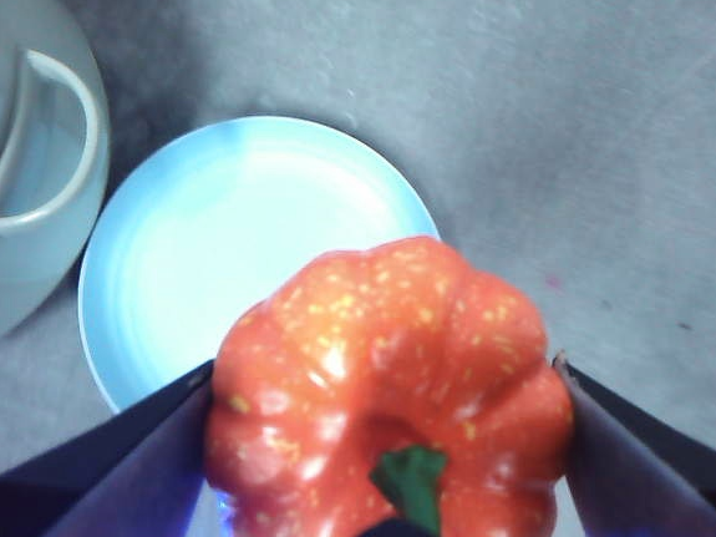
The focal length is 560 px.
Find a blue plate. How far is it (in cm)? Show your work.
Pixel: (244, 198)
Endpoints: (80, 312), (373, 151)
Size in pixels = √((373 − 80)² + (312 − 151)²) = 334 px
True size ≈ 18.2 cm
Distance from the camera = focal length × true size / size in pixels = 560 × 18.2 / 334 = 30.5 cm
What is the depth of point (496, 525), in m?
0.10
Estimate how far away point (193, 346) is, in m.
0.33
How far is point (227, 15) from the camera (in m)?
0.35
